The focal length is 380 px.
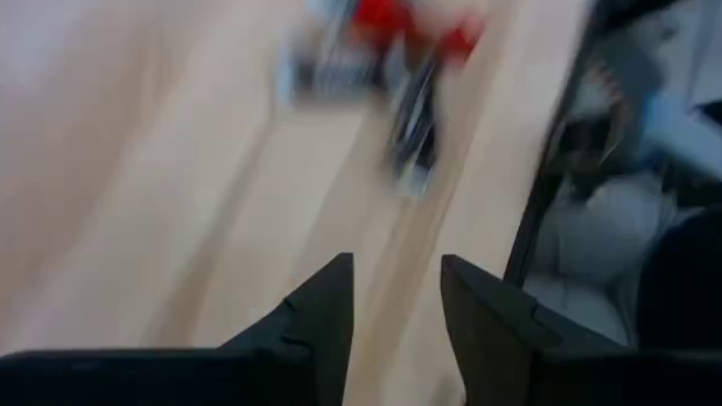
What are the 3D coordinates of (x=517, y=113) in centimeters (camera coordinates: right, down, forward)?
(11.6, -6.6, 27.8)

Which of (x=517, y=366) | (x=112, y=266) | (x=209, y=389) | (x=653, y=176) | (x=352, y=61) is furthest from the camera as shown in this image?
(x=653, y=176)

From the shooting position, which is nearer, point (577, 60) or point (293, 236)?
point (293, 236)

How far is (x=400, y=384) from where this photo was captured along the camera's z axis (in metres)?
0.220

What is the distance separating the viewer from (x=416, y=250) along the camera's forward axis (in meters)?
0.231

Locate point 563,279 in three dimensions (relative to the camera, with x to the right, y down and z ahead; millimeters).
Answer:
(345, 130, 634)

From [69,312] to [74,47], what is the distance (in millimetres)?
110

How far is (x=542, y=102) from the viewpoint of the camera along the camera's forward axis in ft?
0.957

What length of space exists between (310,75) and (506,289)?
0.521ft

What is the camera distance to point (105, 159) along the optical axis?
16.2 cm

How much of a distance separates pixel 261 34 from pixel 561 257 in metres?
0.613

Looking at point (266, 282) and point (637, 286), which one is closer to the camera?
point (266, 282)

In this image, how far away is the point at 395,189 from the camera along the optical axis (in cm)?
22.7

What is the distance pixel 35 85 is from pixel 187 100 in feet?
0.183

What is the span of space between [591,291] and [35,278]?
28.46 inches

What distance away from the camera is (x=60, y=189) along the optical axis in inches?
6.07

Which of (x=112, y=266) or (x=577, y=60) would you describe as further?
(x=577, y=60)

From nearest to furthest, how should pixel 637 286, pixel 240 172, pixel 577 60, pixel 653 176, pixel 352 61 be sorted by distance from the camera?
pixel 240 172
pixel 352 61
pixel 577 60
pixel 637 286
pixel 653 176

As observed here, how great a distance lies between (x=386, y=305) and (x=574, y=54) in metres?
0.265

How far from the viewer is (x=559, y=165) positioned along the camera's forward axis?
0.875ft

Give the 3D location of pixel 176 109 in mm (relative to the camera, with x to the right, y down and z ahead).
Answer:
(-86, -44, 176)

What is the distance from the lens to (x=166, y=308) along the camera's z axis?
16.9cm

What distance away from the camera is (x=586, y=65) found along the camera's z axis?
0.316m
